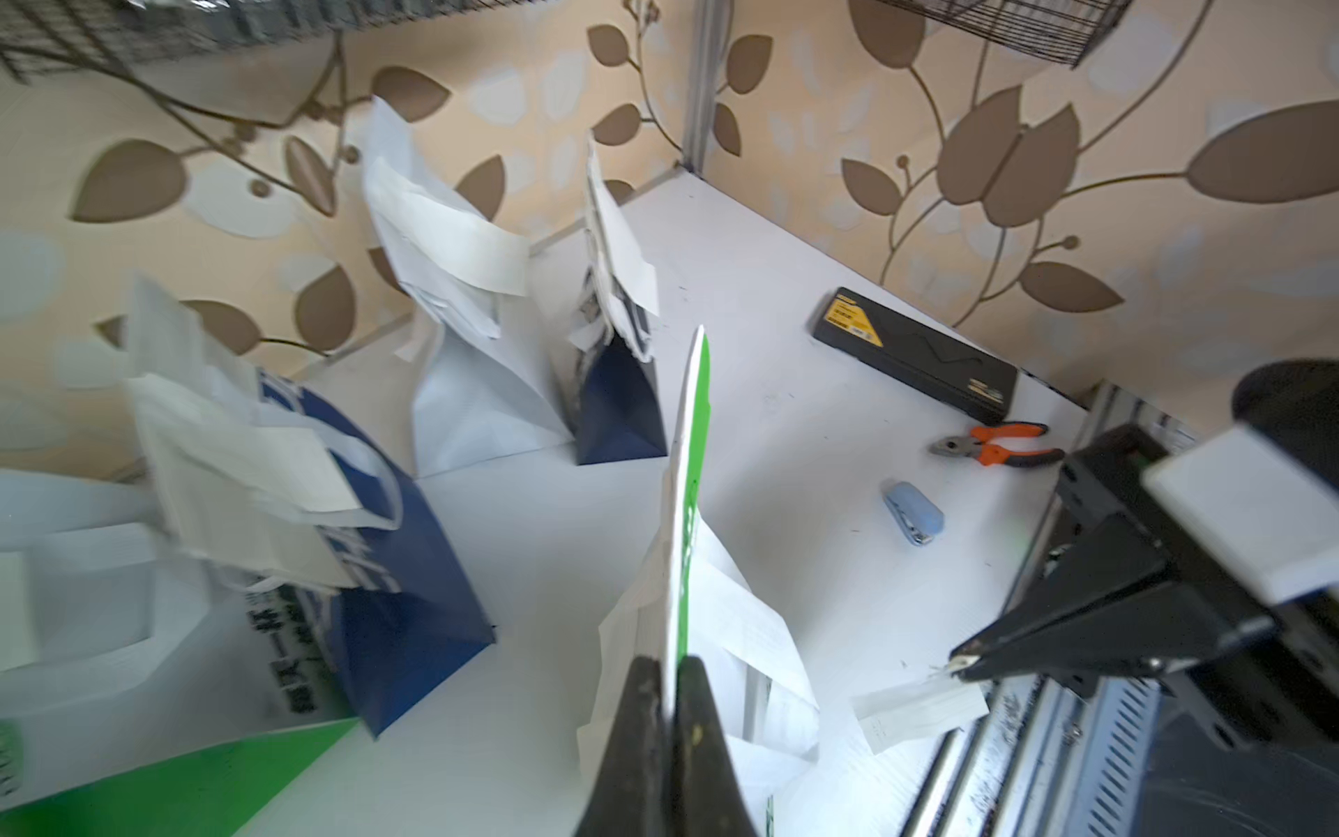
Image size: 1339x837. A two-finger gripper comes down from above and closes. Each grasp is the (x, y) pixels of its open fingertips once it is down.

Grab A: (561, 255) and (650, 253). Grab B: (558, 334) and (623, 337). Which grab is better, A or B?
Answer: A

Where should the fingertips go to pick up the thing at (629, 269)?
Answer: [[555, 243], [635, 223]]

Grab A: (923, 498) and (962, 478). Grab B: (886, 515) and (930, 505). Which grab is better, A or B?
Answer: B

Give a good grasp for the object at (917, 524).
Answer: [[886, 484], [926, 548]]

